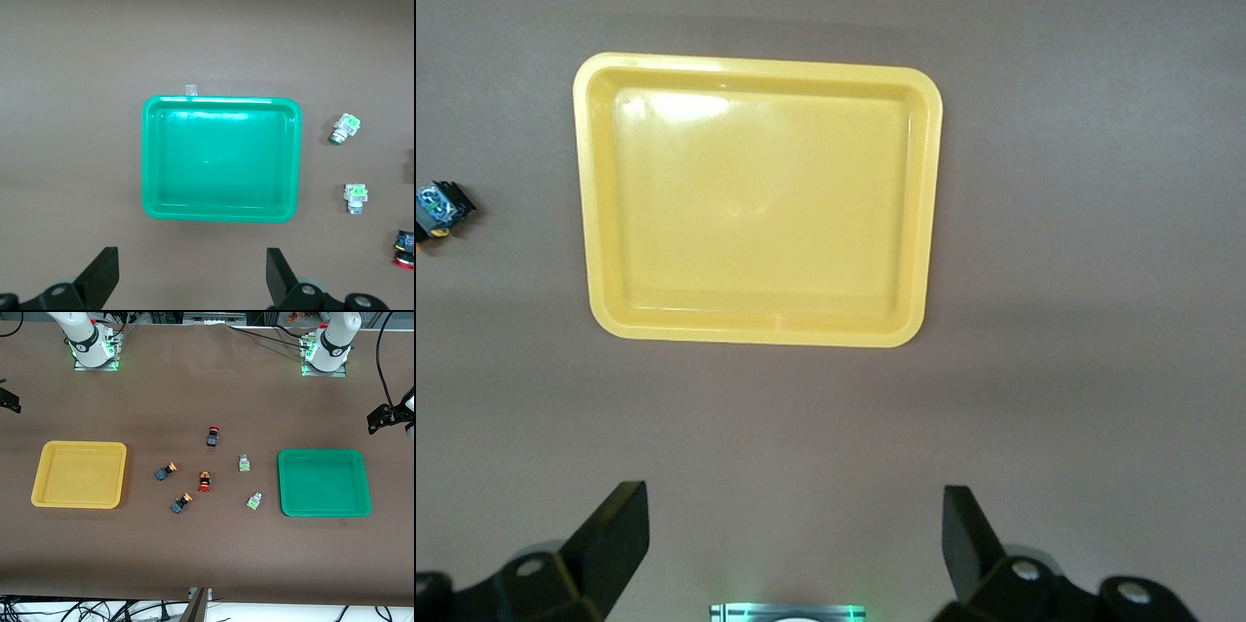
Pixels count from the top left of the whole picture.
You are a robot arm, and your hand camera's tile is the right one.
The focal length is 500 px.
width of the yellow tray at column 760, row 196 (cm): 33
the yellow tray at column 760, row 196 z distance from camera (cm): 50
